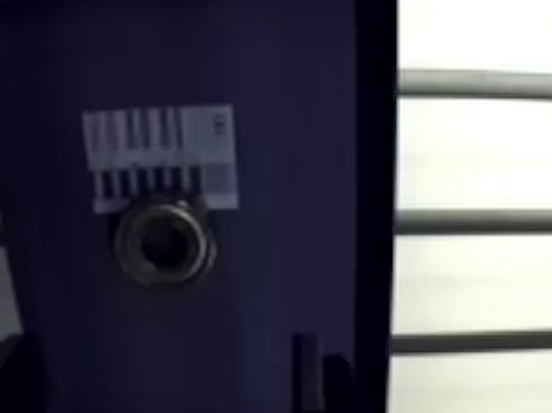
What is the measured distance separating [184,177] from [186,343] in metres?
0.065

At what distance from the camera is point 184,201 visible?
23.8cm

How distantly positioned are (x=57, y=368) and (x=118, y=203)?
0.232 feet

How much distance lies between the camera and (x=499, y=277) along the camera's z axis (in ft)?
0.856

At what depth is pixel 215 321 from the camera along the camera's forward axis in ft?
0.858

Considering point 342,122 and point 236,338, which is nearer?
point 342,122

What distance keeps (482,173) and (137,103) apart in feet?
0.392

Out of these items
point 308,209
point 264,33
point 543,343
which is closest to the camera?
point 264,33

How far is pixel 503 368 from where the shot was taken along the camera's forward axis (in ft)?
0.901

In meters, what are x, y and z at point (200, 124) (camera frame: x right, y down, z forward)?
(-0.025, -0.027, 0.236)

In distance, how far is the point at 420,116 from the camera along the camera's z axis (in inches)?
9.48

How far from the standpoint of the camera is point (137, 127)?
237 millimetres

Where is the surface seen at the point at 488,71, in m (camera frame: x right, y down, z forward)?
(0.071, -0.046, 0.234)

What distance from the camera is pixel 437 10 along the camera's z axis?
0.228 meters

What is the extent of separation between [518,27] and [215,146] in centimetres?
10.9

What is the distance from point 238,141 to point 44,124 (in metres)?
0.066

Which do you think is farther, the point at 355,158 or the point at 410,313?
the point at 410,313

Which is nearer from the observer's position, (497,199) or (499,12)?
(499,12)

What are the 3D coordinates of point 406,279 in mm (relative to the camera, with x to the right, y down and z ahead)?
(48, 26, 262)

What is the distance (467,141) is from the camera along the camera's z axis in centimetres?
24.3

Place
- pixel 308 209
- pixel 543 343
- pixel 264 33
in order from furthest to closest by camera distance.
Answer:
1. pixel 543 343
2. pixel 308 209
3. pixel 264 33

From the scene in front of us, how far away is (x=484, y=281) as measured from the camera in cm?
26.1
